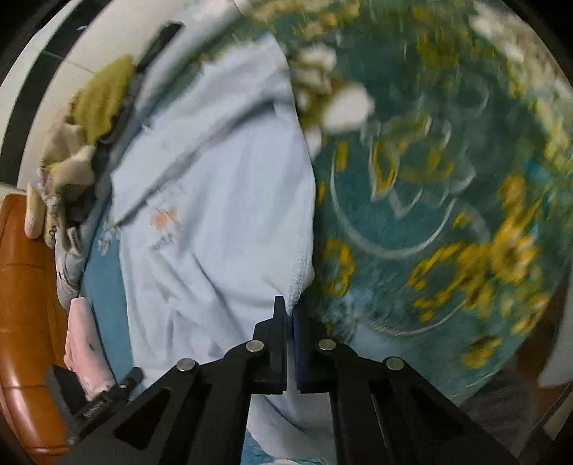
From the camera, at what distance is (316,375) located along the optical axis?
0.069 meters

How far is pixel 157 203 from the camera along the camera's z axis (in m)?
0.227

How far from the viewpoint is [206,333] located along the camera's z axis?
0.164 metres

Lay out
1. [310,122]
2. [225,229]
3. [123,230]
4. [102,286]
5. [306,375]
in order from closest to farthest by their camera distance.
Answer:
[306,375] → [310,122] → [225,229] → [123,230] → [102,286]

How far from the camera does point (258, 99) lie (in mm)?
163

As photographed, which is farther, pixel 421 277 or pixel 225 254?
pixel 225 254

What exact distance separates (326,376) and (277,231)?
0.332 ft

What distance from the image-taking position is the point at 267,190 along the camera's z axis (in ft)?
0.510

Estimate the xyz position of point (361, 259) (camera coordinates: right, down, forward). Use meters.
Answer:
(0.046, 0.009, 0.126)

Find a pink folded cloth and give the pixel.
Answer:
[87, 351]

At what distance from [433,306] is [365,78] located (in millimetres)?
174

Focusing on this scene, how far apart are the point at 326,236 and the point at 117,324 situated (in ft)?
1.209

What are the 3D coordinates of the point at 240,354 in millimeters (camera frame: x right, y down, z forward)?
(-17, 42, 76)

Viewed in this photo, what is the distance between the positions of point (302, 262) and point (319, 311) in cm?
3.4

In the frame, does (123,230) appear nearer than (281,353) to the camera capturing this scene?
No

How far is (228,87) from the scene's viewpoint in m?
0.180

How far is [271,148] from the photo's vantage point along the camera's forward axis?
0.158 meters

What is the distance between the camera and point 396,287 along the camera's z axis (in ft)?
0.375
